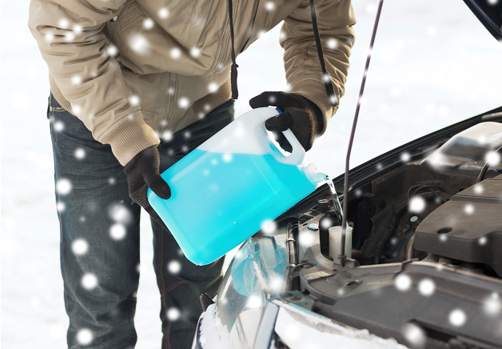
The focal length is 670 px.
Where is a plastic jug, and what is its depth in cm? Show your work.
Position in the image: (233, 188)
Opposite edges: (172, 233), (296, 140)
Size in the image = sqrt((296 - 172)**2 + (233 - 140)**2) = 155 px
Real size ~ 29.3 cm
Depth = focal length * real size / size in the image = 670 * 29.3 / 155 = 126.7 cm
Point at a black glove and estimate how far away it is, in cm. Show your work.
Position in the image: (146, 180)
Opposite edges: (141, 150), (164, 228)
Size in the image = sqrt((164 - 141)**2 + (228 - 150)**2) = 81 px
Real size ~ 15.8 cm
Depth = focal length * real size / size in the image = 670 * 15.8 / 81 = 130.7 cm
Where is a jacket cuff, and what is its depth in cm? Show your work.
Position in the image: (129, 137)
Opposite edges: (112, 148), (149, 126)
Size in the image = sqrt((149 - 112)**2 + (148 - 126)**2) = 43 px
Real size ~ 8.5 cm
Depth = focal length * real size / size in the image = 670 * 8.5 / 43 = 132.4 cm
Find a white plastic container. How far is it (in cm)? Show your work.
Position in the image: (338, 242)
Opposite edges: (337, 257), (339, 226)
Size in the image = sqrt((339 - 337)**2 + (257 - 226)**2) = 31 px
Real size ~ 5.7 cm
Depth = focal length * real size / size in the image = 670 * 5.7 / 31 = 123.2 cm
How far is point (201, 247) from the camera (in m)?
1.271
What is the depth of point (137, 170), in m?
1.305
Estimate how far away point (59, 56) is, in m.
1.257
